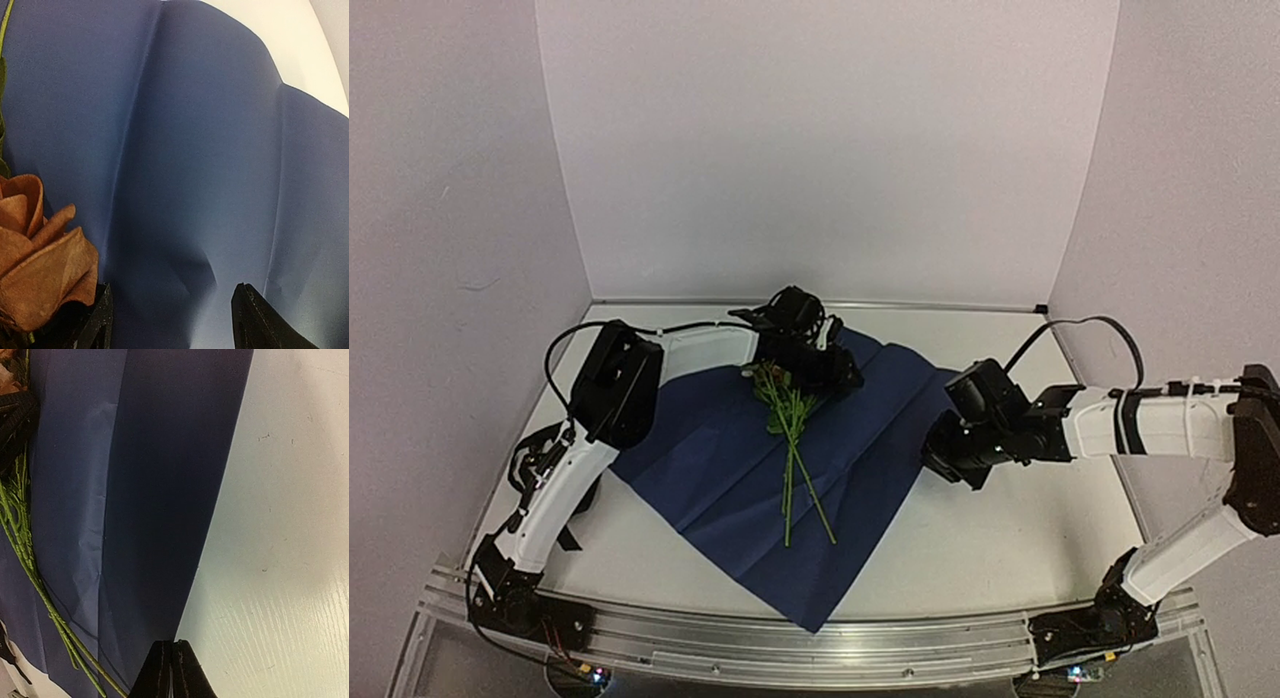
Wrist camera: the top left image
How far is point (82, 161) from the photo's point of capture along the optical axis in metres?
0.099

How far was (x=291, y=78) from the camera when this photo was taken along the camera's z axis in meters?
0.221

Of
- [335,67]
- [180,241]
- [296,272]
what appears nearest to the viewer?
[180,241]

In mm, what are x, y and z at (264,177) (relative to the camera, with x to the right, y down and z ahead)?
(61, 2, 162)

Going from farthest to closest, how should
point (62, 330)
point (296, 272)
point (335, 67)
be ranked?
point (335, 67), point (296, 272), point (62, 330)

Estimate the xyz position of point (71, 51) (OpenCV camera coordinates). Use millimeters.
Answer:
(-48, -57, 98)

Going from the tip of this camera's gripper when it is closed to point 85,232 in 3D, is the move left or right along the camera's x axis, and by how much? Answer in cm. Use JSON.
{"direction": "left", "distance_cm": 3.7}

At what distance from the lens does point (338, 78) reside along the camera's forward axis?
365 millimetres

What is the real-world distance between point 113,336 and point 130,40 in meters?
0.147

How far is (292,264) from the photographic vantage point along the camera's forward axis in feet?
0.580

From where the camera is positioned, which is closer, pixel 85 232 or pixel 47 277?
pixel 47 277

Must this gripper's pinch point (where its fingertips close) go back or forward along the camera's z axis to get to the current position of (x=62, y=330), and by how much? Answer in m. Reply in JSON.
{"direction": "back", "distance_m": 0.037}

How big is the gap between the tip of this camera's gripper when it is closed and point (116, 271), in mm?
28

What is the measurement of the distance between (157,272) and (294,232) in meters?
0.128

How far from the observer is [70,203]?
92 millimetres

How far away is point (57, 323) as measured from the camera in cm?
6.1

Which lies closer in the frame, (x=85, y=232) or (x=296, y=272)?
(x=85, y=232)

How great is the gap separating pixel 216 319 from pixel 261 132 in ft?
0.409

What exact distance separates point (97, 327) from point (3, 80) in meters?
0.099

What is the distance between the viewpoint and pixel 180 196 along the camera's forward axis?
12.0cm

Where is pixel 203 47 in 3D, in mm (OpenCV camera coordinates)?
(19, -82, 145)

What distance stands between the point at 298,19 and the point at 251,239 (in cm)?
31.8

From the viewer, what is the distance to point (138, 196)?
0.109 metres

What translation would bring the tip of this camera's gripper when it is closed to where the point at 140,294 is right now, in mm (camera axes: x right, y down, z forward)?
(-16, 4, 8)

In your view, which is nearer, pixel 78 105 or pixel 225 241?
pixel 78 105

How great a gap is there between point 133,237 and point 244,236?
7.2cm

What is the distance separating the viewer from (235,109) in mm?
152
